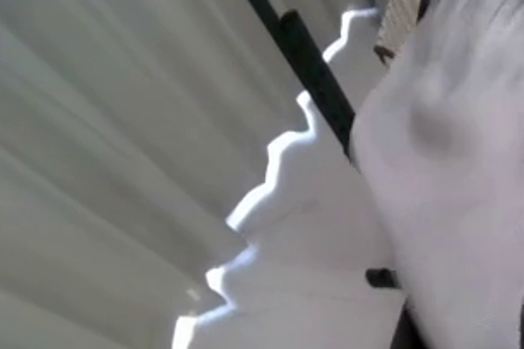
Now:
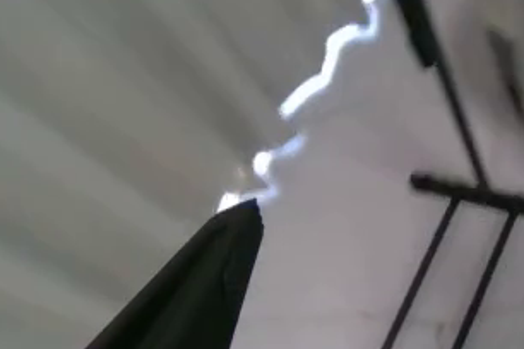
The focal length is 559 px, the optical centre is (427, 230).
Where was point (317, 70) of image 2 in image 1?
[262, 179]
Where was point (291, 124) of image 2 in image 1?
[242, 233]
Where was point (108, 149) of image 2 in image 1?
[53, 294]
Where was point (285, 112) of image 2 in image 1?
[233, 222]
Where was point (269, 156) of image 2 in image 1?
[222, 270]
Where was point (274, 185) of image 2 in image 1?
[232, 299]
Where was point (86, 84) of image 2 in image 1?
[24, 233]
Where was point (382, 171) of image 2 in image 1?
[337, 272]
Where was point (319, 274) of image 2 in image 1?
out of view
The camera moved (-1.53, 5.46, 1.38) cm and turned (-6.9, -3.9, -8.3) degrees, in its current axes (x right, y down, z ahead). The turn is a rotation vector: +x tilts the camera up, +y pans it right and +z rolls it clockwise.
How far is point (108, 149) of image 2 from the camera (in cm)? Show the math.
Match in image 1: (53, 294)
Lens distortion: too large to triangulate
Depth: about 112.3 cm
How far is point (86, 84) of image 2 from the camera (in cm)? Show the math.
Match in image 1: (24, 233)
Lens distortion: too large to triangulate
Depth: about 104.9 cm
